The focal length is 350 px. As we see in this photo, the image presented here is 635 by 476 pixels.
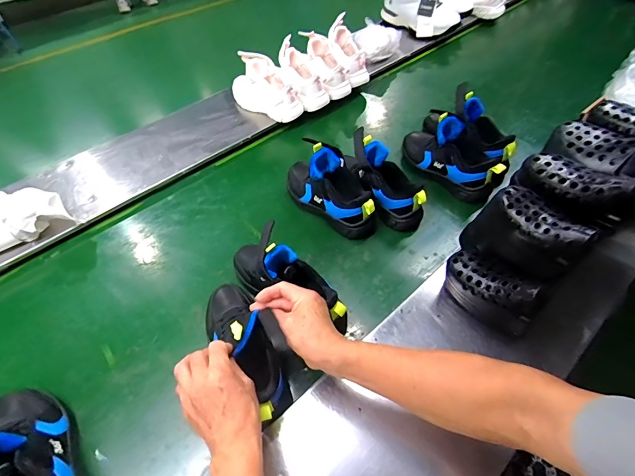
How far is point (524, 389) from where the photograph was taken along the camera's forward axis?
0.340 m

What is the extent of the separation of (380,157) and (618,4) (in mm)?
978

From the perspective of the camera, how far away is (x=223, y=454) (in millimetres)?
374

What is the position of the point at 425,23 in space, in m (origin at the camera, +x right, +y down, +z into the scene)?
(0.376, -0.752, 1.230)

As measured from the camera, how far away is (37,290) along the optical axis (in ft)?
2.198

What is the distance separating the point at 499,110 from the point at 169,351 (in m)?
1.054

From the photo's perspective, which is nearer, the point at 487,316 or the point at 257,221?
the point at 487,316

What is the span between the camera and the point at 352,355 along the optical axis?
417mm

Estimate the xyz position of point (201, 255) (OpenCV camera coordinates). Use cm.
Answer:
(-24.1, 3.7, 73.0)

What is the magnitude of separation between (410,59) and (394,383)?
44.71 inches

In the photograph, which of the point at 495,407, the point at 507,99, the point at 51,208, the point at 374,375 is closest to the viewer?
the point at 495,407

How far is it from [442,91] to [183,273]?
82.5 centimetres

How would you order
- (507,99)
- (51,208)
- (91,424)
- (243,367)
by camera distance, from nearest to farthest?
(243,367), (91,424), (51,208), (507,99)

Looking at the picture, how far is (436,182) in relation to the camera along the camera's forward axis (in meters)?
0.795

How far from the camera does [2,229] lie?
2.187ft

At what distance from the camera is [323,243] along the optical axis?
0.715 m

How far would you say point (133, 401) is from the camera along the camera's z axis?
0.547m

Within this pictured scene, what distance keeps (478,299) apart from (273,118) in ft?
2.266

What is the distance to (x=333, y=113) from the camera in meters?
1.029

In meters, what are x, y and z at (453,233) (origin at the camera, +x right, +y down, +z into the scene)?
(0.282, -0.008, 0.729)

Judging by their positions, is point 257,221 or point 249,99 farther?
point 249,99

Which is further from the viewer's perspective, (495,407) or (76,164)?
(76,164)

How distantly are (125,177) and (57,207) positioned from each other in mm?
180
